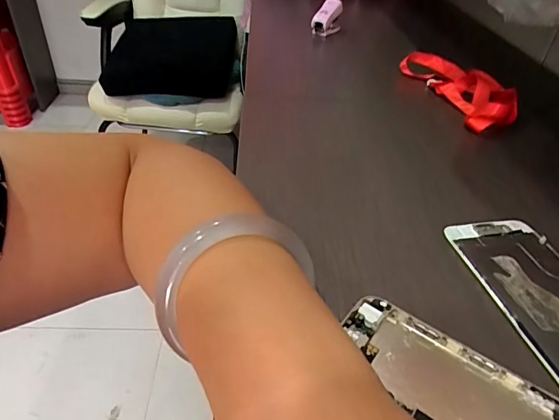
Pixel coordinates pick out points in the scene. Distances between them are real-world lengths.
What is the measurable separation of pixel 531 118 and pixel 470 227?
214 millimetres

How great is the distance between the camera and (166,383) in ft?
3.56

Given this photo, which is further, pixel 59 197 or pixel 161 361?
pixel 161 361

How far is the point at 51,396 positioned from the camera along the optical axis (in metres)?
1.03

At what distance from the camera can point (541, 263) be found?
0.849ft

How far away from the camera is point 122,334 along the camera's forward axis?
116.5 cm

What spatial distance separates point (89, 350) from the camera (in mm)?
1121

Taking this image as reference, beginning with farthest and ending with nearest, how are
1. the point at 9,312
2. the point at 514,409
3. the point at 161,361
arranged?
the point at 161,361 → the point at 9,312 → the point at 514,409

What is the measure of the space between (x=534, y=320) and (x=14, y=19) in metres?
2.08

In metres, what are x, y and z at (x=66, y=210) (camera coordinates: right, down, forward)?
(-0.107, 0.000, 0.210)

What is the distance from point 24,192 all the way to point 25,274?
3.9 centimetres

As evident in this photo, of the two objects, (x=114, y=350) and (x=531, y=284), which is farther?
(x=114, y=350)

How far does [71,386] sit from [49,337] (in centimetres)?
17.0

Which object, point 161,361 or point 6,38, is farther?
point 6,38

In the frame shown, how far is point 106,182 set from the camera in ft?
0.76

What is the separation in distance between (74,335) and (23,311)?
1.07 metres

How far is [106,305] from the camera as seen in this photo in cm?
114.5

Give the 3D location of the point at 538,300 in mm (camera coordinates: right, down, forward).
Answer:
(145, 51, 233)

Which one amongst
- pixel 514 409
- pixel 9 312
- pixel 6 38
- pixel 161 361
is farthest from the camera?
pixel 6 38

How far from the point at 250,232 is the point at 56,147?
13.4 centimetres

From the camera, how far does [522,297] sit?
235 mm

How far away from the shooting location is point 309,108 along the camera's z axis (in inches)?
32.57

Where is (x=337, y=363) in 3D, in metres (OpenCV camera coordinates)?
(0.017, 0.044, 0.120)
